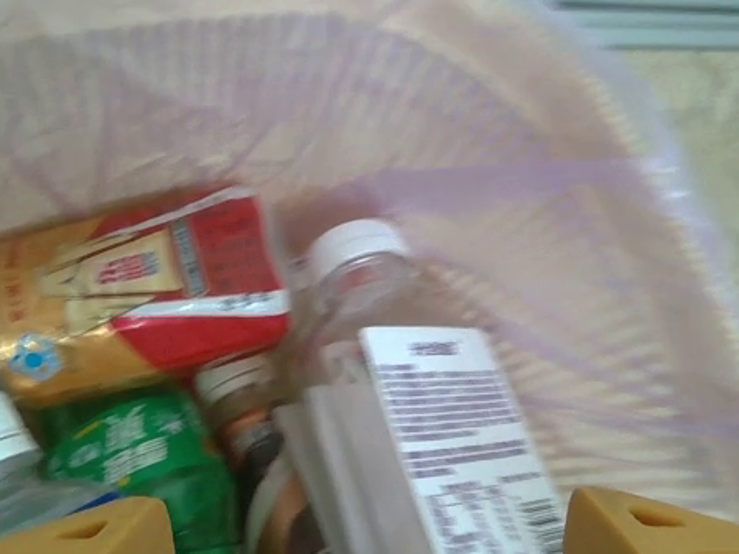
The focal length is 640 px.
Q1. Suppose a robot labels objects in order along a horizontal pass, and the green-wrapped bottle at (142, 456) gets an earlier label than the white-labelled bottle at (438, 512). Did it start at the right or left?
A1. left

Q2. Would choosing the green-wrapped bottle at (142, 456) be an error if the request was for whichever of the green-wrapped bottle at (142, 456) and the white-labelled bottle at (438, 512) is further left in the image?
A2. no

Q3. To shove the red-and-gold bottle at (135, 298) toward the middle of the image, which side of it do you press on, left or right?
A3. left

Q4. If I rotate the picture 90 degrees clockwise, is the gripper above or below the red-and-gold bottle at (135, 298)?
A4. below

